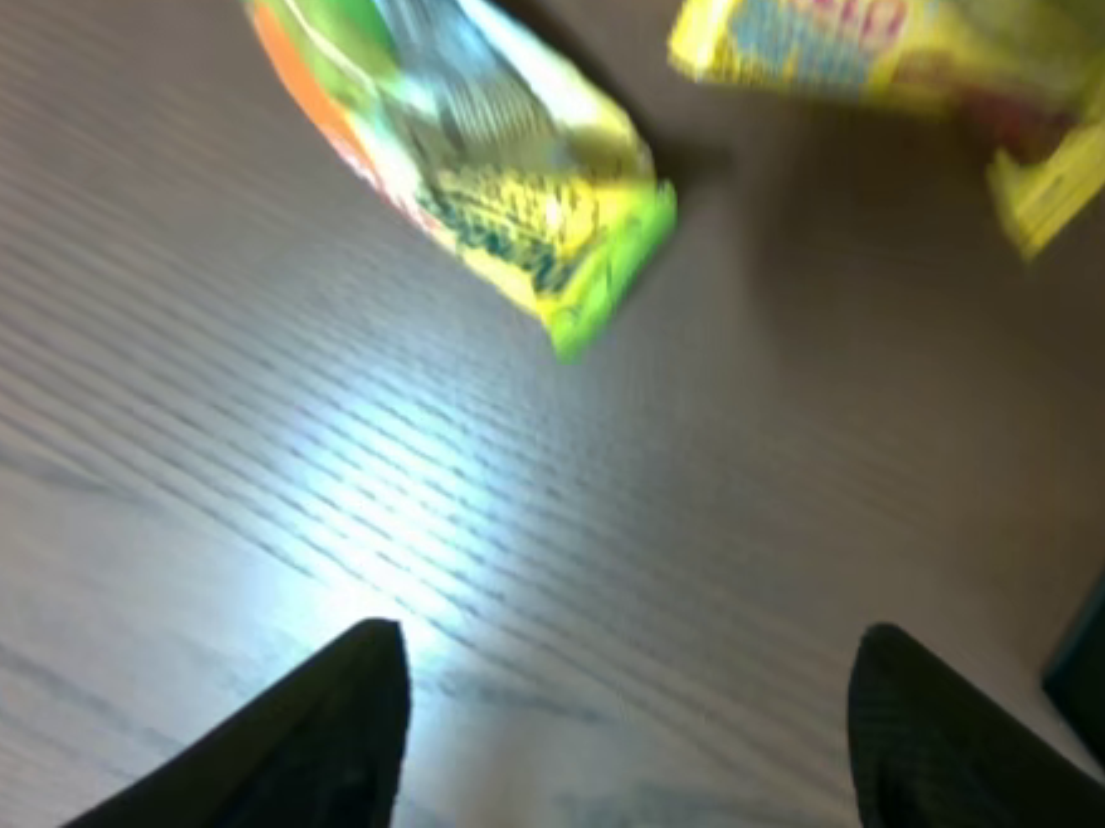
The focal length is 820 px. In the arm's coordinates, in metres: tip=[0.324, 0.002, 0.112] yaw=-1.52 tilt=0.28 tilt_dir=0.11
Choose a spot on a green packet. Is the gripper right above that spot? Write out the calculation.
Green packet: pixel (456, 111)
Going straight down, the gripper lands at: (629, 424)
Offset right in the picture: about -0.038 m
Offset up in the picture: about 0.076 m
Picture right, in the arm's axes = (cos(yaw), sin(yaw)) = (cos(-1.52), sin(-1.52)) = (0.051, -0.999)
Picture up, in the arm's axes = (-sin(yaw), cos(yaw)) = (0.999, 0.051)
Move = offset right * picture right + offset up * picture up = -0.038 * (0.051, -0.999) + 0.076 * (0.999, 0.051) = (0.074, 0.042) m
Goal = tip + move = (0.324, 0.002) + (0.074, 0.042) = (0.398, 0.044) m
Distance to move = sqrt(0.074^2 + 0.042^2) = 0.085 m
Lined up (within 0.02 m)? 0.085 >= 0.02, so no
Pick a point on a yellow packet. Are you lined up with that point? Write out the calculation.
Yellow packet: pixel (965, 21)
Going straight down, the gripper lands at: (629, 424)
Offset right in the picture: about 0.065 m
Offset up in the picture: about 0.092 m
Picture right, in the arm's axes = (cos(yaw), sin(yaw)) = (cos(-1.52), sin(-1.52)) = (0.051, -0.999)
Picture up, in the arm's axes = (-sin(yaw), cos(yaw)) = (0.999, 0.051)
Move = offset right * picture right + offset up * picture up = 0.065 * (0.051, -0.999) + 0.092 * (0.999, 0.051) = (0.095, -0.060) m
Goal = tip + move = (0.324, 0.002) + (0.095, -0.060) = (0.419, -0.058) m
Distance to move = sqrt(0.095^2 + (-0.060)^2) = 0.112 m
Lined up (within 0.02 m)? 0.112 >= 0.02, so no
